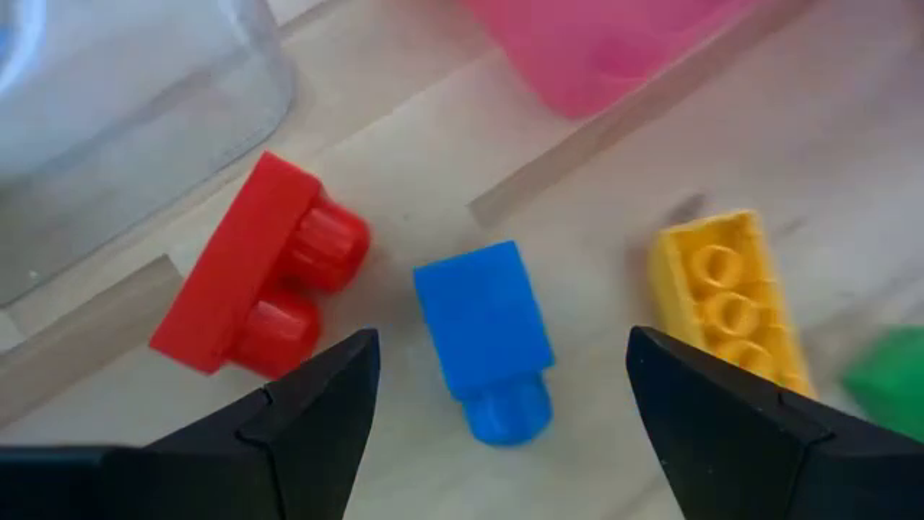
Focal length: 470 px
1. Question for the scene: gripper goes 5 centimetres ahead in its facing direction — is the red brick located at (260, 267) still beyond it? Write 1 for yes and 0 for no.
0
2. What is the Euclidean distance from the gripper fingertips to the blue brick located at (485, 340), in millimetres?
My estimate: 24 millimetres.
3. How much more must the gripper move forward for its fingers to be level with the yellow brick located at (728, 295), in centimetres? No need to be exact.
That'd be 4 centimetres.
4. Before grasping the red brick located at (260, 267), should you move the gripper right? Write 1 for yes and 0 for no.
0
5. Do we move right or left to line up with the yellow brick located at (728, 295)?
Going by the photo, right.
